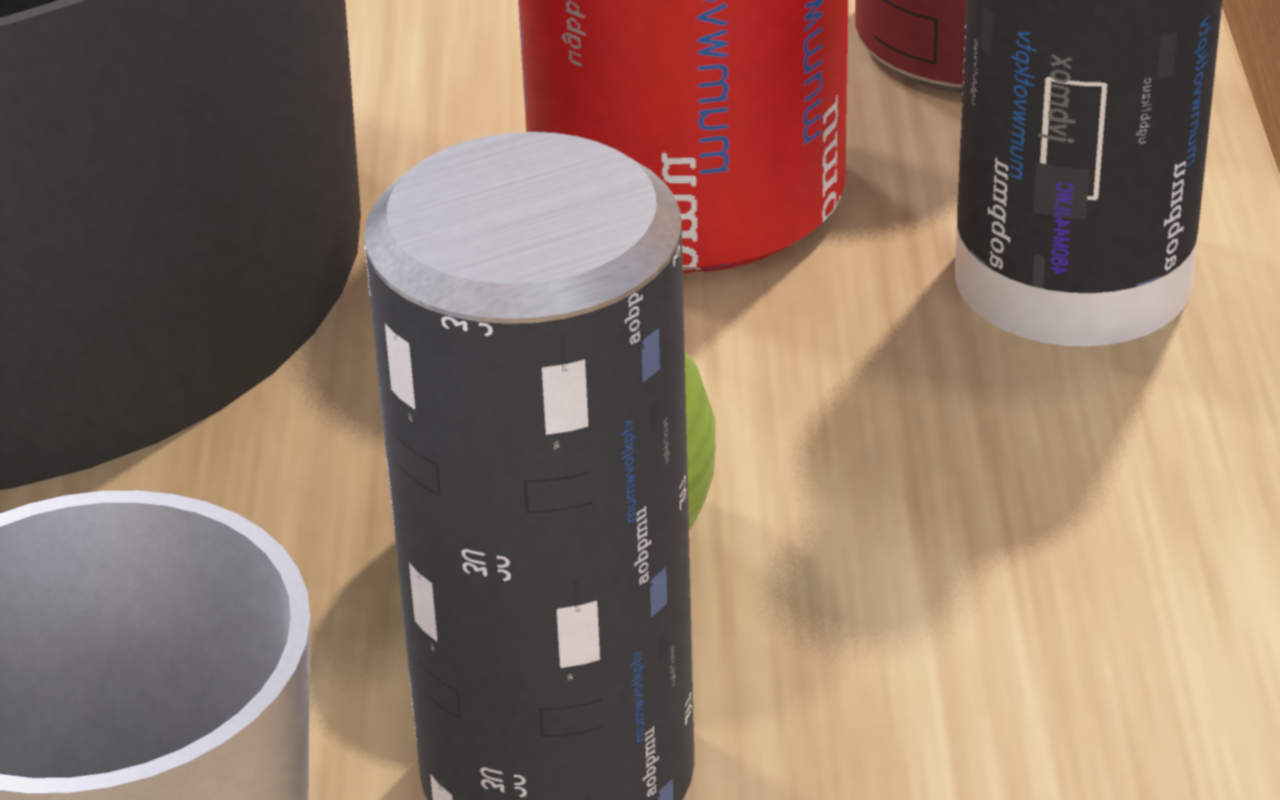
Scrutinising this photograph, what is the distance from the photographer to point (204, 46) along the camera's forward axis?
0.617 m

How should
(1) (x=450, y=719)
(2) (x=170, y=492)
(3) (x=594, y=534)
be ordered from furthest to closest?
(2) (x=170, y=492) > (1) (x=450, y=719) > (3) (x=594, y=534)

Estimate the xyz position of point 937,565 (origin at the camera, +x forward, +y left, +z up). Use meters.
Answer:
(0.621, -0.062, -0.035)

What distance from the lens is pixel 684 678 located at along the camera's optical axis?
1.794 feet

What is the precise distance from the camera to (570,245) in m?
0.483

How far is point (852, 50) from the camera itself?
78.6 centimetres

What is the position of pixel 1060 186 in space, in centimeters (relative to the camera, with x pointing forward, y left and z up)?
(65.5, -9.3, 4.7)

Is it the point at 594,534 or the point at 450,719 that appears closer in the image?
the point at 594,534

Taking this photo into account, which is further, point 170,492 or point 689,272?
point 689,272

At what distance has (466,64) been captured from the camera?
2.580 feet

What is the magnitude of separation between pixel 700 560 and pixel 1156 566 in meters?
0.095

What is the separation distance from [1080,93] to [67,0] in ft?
0.706

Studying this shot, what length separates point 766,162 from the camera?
687mm

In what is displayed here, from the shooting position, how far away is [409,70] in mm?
785

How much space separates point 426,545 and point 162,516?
5.0 cm

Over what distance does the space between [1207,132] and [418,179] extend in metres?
0.235

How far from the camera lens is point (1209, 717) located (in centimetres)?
58.3

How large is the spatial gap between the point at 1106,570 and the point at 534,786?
14.5 cm

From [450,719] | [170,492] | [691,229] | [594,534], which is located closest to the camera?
[594,534]

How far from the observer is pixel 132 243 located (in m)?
0.628

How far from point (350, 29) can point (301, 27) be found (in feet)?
0.507

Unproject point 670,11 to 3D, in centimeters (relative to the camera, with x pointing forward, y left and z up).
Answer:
(65.7, -0.7, 8.6)
